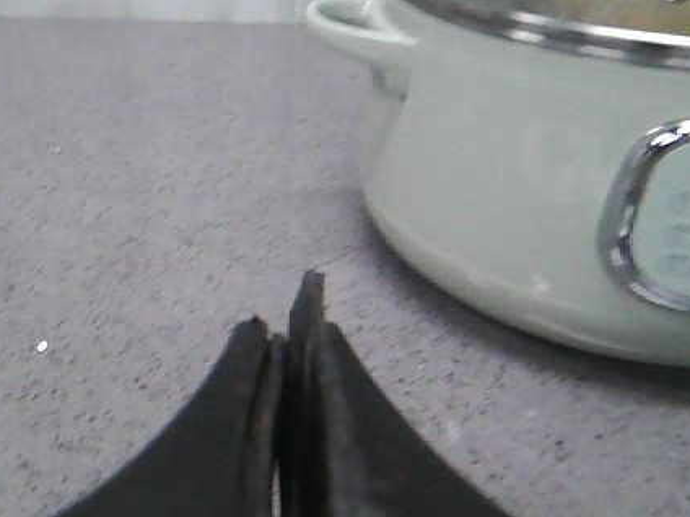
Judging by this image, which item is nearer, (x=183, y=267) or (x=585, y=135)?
(x=585, y=135)

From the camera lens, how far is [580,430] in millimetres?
306

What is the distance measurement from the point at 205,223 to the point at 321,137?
0.466 feet

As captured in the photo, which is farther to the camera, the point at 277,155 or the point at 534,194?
the point at 277,155

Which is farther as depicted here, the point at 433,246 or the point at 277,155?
the point at 277,155

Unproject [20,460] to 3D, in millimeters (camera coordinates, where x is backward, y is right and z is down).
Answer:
(-273, -110, 69)

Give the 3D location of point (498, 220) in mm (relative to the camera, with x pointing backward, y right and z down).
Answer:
(-311, 59, -15)

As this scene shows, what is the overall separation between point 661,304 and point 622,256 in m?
0.02

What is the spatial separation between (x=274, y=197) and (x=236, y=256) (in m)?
0.07

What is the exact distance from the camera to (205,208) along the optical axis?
0.44m

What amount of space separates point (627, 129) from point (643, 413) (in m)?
0.11

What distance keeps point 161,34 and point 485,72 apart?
1.653ft

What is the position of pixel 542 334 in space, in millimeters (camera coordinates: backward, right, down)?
(-332, 79, 30)

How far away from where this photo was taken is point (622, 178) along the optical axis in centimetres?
27.8

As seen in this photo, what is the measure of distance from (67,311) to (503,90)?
205 millimetres

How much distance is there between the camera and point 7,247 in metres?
0.39

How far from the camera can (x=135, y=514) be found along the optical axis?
0.223 feet

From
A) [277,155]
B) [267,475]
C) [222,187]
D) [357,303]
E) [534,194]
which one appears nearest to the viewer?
[267,475]

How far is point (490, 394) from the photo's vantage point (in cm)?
31.9

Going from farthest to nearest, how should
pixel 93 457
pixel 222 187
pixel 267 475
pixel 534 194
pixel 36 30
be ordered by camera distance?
pixel 36 30 → pixel 222 187 → pixel 534 194 → pixel 93 457 → pixel 267 475

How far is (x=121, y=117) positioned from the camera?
1.778 ft

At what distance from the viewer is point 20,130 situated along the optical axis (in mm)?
512

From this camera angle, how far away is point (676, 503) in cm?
28.0
